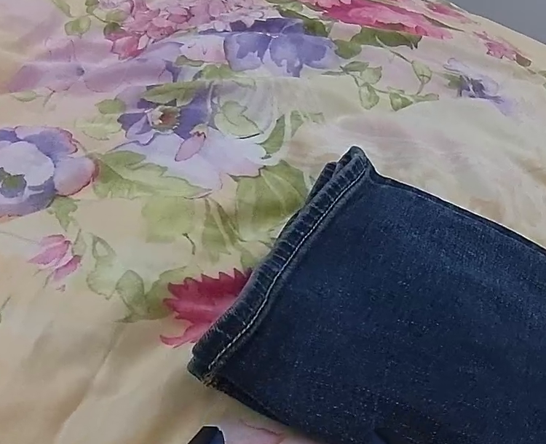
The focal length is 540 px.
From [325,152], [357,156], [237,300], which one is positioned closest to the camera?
[237,300]

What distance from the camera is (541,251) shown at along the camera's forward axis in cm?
28.6

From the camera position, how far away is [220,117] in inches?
13.41

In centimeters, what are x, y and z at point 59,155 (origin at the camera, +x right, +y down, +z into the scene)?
(-11.6, -3.9, 28.1)

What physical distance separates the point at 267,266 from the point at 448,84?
0.289m

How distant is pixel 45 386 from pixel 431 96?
1.170 ft

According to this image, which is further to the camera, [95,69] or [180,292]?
[95,69]

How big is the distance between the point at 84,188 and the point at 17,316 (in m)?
0.087

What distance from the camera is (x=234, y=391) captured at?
192mm

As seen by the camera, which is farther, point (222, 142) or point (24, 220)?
point (222, 142)

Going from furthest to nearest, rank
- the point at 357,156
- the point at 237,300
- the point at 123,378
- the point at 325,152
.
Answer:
the point at 325,152
the point at 357,156
the point at 237,300
the point at 123,378

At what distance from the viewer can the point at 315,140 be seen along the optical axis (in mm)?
340

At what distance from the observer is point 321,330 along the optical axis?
0.221 meters

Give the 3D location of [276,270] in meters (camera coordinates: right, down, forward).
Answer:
(0.001, 0.022, 0.243)

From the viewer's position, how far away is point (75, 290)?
0.716ft

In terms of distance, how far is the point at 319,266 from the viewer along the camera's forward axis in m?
0.251

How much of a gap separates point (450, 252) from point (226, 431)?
0.493 ft

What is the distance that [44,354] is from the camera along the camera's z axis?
191 mm

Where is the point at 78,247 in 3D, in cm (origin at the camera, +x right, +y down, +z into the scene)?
(-8.8, 1.0, 23.7)

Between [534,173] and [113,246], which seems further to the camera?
[534,173]

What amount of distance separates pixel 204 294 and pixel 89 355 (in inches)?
2.42

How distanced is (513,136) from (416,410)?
0.281 metres

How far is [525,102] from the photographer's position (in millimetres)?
479
